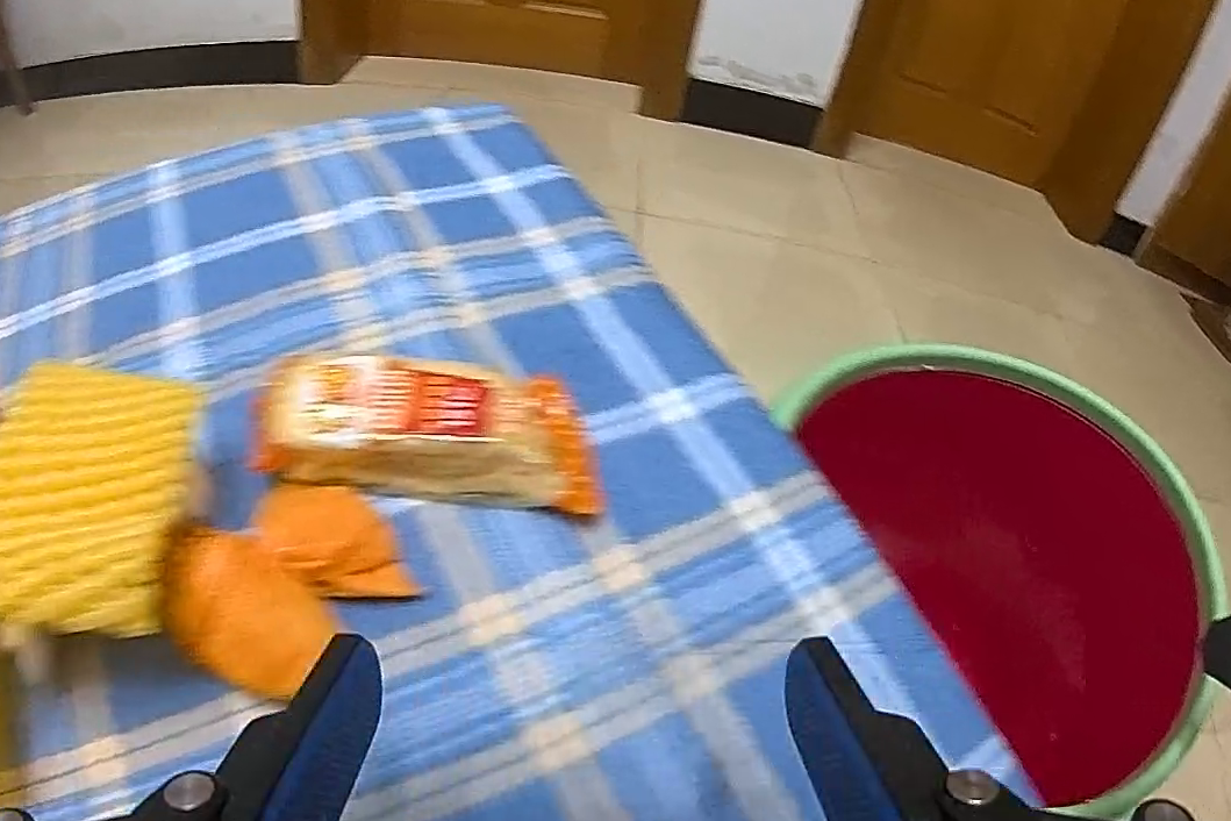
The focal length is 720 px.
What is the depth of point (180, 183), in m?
0.30
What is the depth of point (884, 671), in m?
0.18
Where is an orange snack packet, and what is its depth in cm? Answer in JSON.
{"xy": [427, 436], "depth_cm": 19.3}
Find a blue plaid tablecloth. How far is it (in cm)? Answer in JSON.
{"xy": [485, 250], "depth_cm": 28.1}
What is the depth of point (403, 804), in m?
0.15
